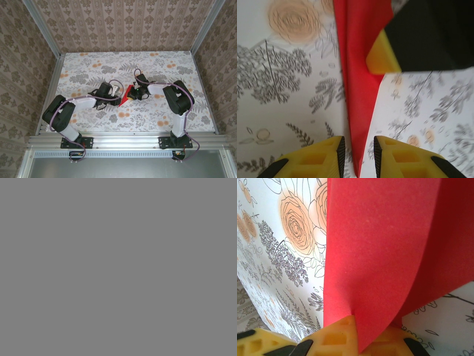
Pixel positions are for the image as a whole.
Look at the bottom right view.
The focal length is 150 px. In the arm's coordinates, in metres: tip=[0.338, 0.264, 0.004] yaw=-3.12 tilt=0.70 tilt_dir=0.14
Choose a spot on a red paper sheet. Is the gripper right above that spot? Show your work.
Red paper sheet: pixel (385, 245)
Spot straight below the gripper: (358, 322)
Offset right in the picture: about 0.016 m
Offset up in the picture: about 0.058 m
Picture right, in the arm's axes = (cos(yaw), sin(yaw)) = (cos(-3.12), sin(-3.12)) = (-1.000, -0.022)
Picture up, in the arm's axes = (-sin(yaw), cos(yaw)) = (0.022, -1.000)
Move = offset right * picture right + offset up * picture up = 0.016 * (-1.000, -0.022) + 0.058 * (0.022, -1.000) = (-0.015, -0.058) m
New position = tip + move = (0.338, 0.264) + (-0.015, -0.058) = (0.323, 0.206) m
Distance to move = sqrt((-0.015)^2 + (-0.058)^2) = 0.060 m
Lined up (within 0.02 m)? 0.060 >= 0.02, so no
